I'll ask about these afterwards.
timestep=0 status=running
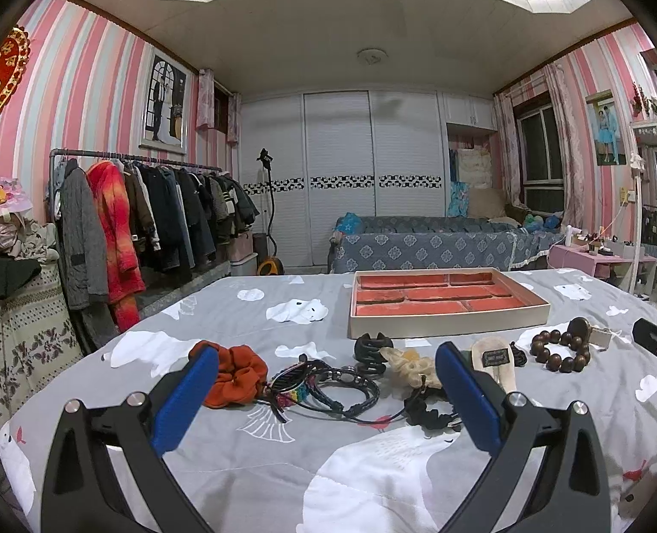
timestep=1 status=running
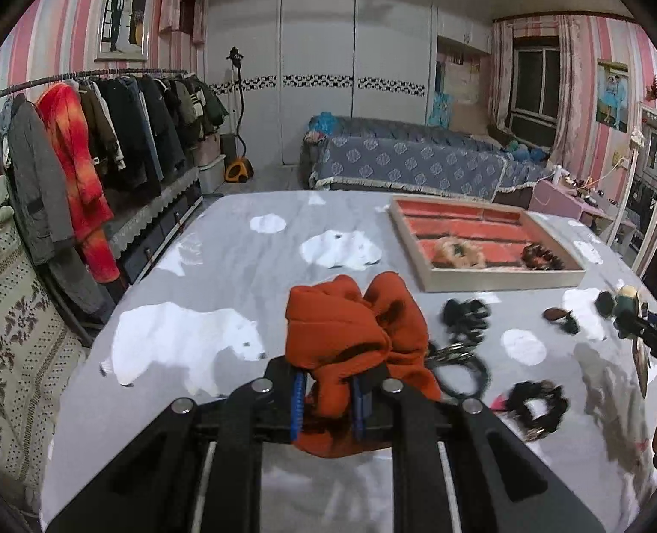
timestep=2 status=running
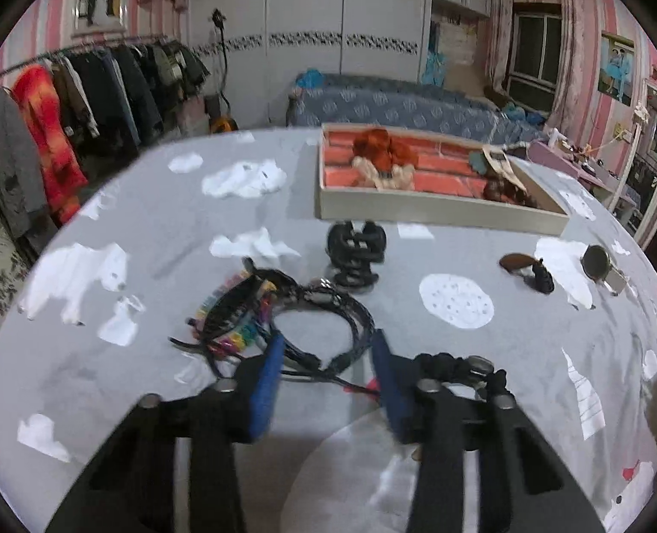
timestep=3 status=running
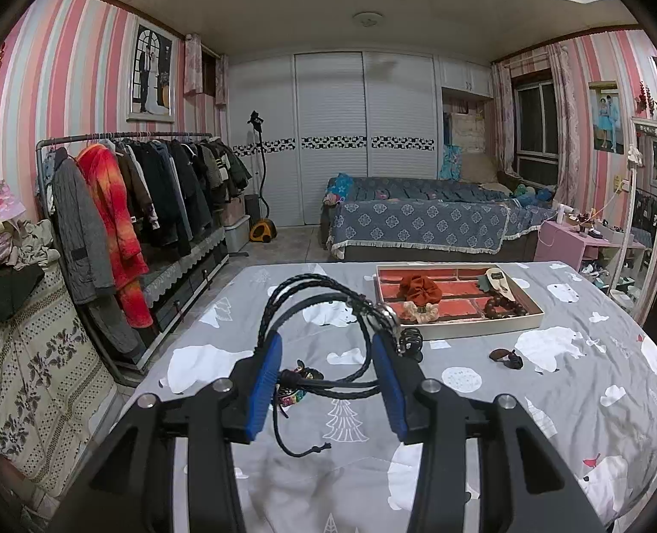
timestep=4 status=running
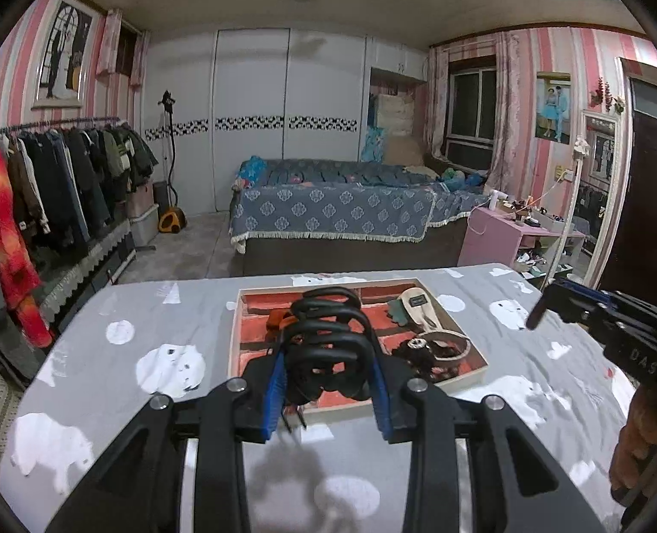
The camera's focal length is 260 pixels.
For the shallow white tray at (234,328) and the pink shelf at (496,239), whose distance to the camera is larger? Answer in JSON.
{"result": "pink shelf"}
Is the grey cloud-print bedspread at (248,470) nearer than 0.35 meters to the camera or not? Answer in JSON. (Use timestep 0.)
{"result": true}
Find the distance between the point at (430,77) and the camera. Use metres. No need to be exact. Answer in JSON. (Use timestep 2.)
{"result_m": 2.6}
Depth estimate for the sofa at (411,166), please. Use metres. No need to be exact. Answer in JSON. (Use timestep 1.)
{"result_m": 1.5}
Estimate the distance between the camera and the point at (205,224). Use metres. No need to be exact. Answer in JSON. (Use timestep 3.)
{"result_m": 1.8}
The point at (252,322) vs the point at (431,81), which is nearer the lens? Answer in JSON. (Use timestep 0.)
{"result": "point at (252,322)"}
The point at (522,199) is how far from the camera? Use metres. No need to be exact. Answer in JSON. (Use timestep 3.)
{"result_m": 2.1}
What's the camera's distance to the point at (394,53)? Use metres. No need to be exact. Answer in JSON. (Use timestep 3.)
{"result_m": 2.7}
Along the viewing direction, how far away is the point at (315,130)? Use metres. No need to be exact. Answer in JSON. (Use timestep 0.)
{"result_m": 3.3}
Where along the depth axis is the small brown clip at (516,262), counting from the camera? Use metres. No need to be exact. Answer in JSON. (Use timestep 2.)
{"result_m": 0.2}
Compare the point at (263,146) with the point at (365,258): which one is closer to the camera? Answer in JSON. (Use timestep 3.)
{"result": "point at (365,258)"}
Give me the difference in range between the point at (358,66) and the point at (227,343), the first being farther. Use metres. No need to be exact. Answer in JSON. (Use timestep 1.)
{"result_m": 2.4}
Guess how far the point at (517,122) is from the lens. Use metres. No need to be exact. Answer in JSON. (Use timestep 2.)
{"result_m": 1.3}
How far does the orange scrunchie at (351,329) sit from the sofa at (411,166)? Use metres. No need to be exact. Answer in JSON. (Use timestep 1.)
{"result_m": 1.6}
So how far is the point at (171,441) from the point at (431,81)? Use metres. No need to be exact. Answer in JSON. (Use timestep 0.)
{"result_m": 4.1}
